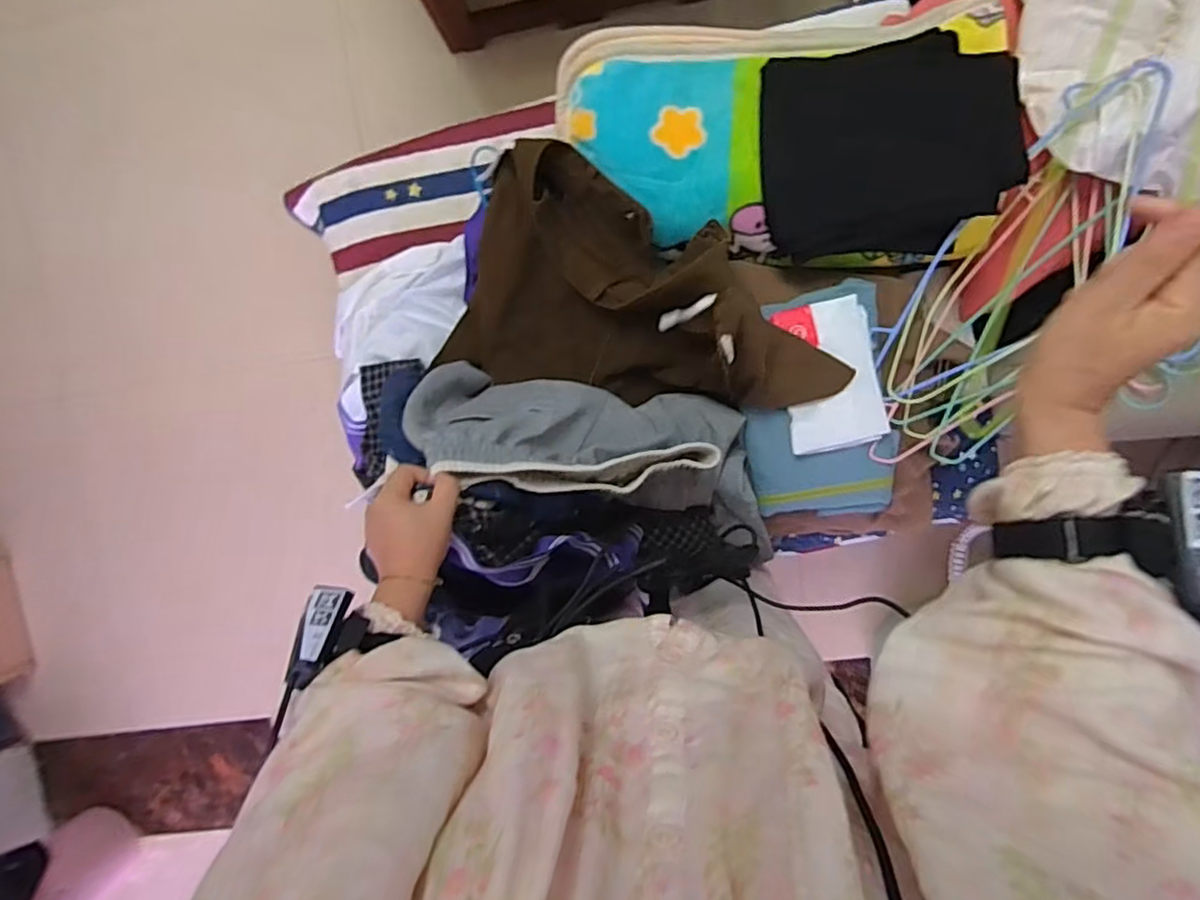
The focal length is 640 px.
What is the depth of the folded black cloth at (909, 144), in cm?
74.7
